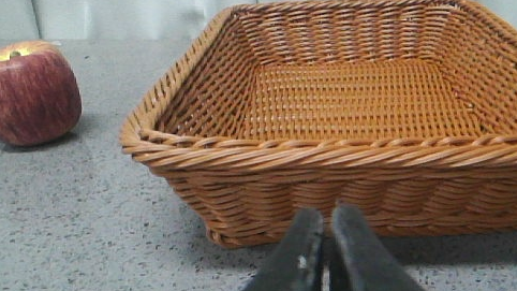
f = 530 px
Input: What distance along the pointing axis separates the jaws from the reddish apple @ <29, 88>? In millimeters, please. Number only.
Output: 241
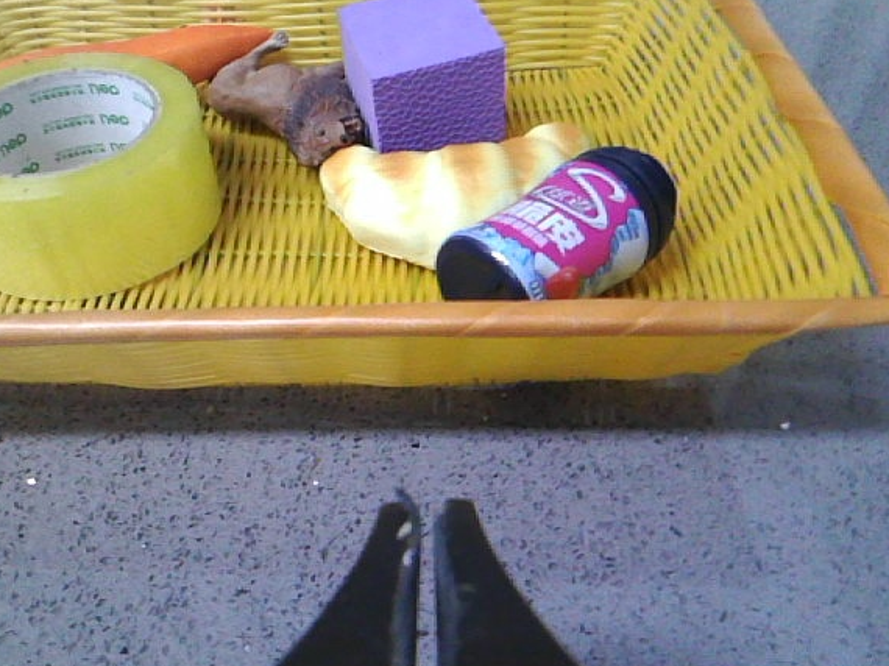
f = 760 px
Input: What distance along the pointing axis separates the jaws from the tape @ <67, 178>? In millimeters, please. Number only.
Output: 193
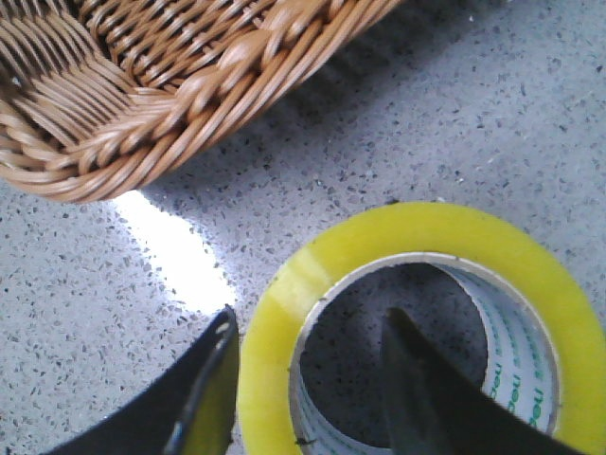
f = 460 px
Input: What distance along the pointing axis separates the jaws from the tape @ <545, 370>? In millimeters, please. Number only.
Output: 19
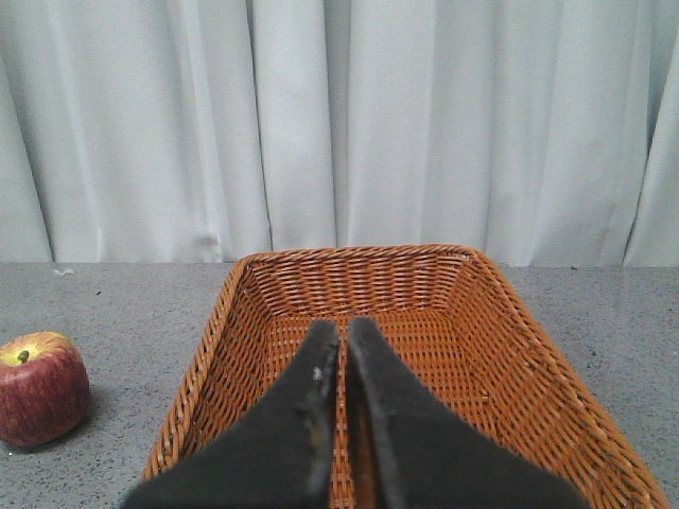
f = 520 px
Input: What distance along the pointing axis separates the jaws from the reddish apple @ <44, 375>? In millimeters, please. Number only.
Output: 196
